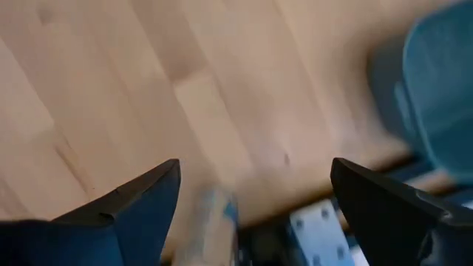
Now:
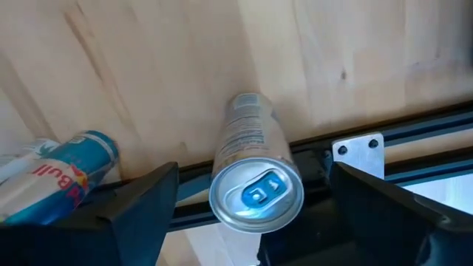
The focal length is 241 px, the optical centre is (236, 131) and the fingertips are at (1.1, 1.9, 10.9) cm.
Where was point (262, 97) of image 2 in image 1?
[220, 188]
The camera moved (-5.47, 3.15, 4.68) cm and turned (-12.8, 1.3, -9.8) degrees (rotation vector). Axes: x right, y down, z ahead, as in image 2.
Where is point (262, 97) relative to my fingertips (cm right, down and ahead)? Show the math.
In image 1: (220, 188)
Lens distortion: small
With the camera's turn undone = (220, 188) rotated by (12.8, -1.3, 9.8) degrees = (210, 130)
Parallax in x = 210 - 262 = -52 px
Pixels from centre = 210 - 236 = -26 px
Depth = (focal length · move right - pixels from centre · move ahead) / parallax = (241 · (-5.47) - (-26) · 4.68) / (-52) = (-1318.27 - (-121.68)) / (-52) = -1196.59 / (-52) = 23.0 cm
Right of the camera = (x - centre x) · depth / focal length = (262 - 236) · 23.0 / 241 = 2.5 cm
Down from the camera = (y - centre y) · depth / focal length = (97 - 131) · 23.0 / 241 = -3.2 cm
From the fingertips = (right, down, depth) - fingertips = (2.5, -3.2, 23.0) - (1.1, 1.9, 10.9) = (1.4, -5.1, 12.1) cm
Is that point where the fingertips would close? no
